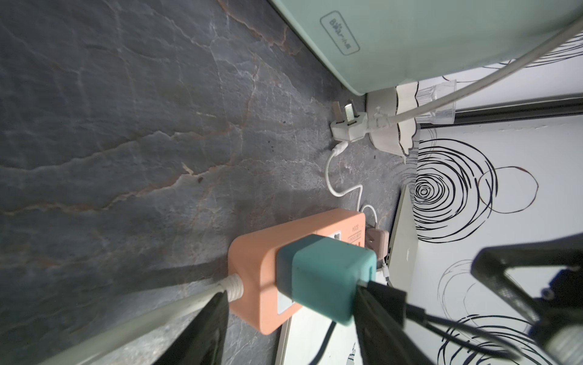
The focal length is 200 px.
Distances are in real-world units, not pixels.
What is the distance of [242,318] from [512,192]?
0.77 meters

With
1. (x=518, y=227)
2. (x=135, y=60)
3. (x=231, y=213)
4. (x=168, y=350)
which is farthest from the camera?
(x=518, y=227)

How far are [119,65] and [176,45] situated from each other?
0.094 ft

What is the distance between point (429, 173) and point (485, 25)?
0.66 m

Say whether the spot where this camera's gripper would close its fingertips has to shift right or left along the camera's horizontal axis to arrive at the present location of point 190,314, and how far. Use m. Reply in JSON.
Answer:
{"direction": "left", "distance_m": 0.055}

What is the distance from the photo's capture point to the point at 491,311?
547mm

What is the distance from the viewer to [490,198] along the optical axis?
57.8 cm

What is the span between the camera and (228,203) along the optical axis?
0.421 ft

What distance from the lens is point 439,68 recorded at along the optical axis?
0.16 metres

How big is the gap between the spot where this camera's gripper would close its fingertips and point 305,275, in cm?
1.4

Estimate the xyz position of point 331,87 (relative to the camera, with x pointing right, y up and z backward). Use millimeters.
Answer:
(44, 96, -216)

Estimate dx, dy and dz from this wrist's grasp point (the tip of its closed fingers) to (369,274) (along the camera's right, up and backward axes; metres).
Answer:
(0.042, 0.006, -0.012)

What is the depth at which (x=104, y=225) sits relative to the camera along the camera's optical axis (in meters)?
0.08

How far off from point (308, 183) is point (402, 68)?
0.12 meters

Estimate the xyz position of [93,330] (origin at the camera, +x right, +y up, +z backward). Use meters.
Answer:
(-0.080, -0.056, -0.083)

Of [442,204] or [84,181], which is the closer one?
[84,181]

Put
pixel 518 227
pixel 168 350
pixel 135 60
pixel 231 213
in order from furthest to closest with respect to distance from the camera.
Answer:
pixel 518 227
pixel 231 213
pixel 135 60
pixel 168 350

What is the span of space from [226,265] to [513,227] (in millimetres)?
766

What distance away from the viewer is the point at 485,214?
0.58 metres

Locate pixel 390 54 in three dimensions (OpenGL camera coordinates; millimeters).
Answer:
(77, 92, -154)

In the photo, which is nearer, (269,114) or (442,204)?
(269,114)

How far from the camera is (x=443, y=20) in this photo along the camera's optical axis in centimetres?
12.1

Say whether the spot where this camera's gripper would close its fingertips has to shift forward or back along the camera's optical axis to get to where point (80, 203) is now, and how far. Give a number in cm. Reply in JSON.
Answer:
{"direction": "back", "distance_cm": 1.7}

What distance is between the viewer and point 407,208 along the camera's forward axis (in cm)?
50.5

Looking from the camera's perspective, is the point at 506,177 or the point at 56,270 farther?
the point at 506,177

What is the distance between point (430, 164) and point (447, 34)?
662 mm

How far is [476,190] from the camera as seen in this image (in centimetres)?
60.0
